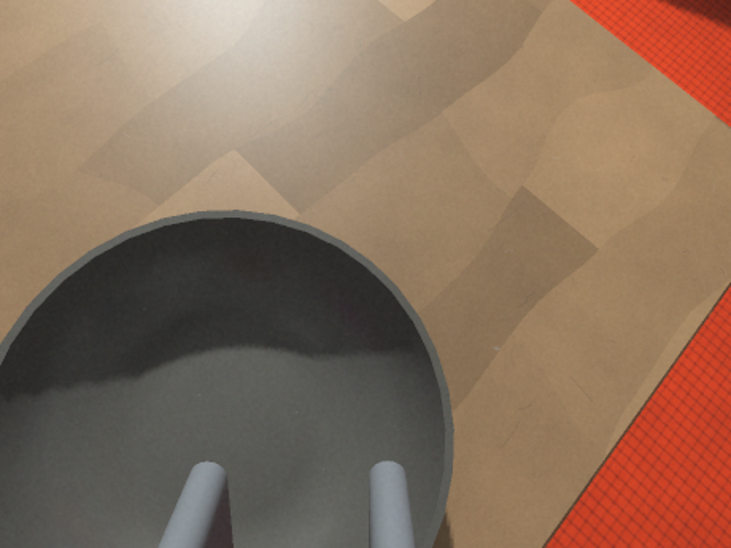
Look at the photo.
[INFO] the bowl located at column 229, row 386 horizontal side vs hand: left
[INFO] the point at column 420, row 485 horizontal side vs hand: right
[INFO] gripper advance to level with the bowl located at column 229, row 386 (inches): 5
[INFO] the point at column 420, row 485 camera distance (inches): 8
